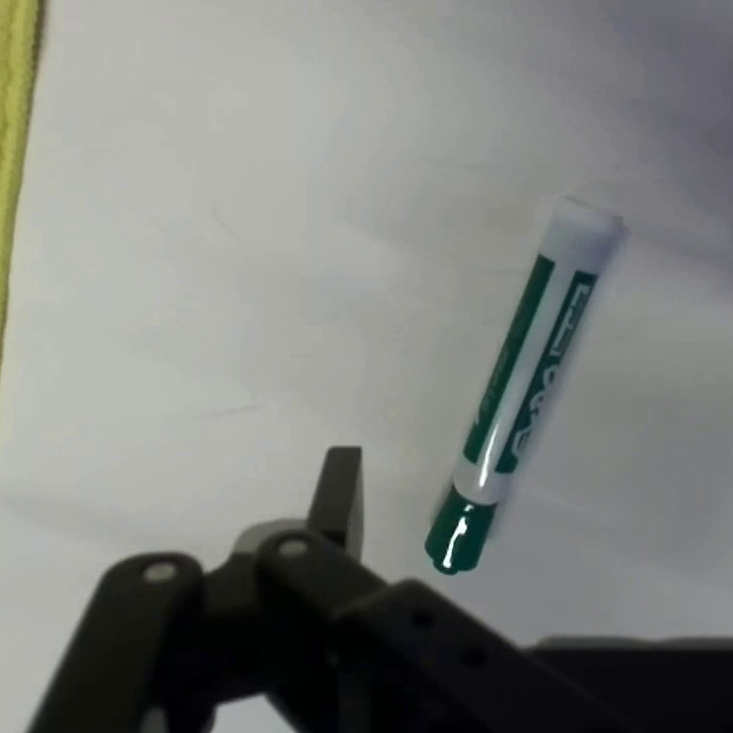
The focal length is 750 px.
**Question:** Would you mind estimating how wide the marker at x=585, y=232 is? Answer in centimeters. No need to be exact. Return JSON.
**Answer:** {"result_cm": 2}

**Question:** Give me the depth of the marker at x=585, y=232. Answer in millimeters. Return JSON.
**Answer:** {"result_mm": 203}

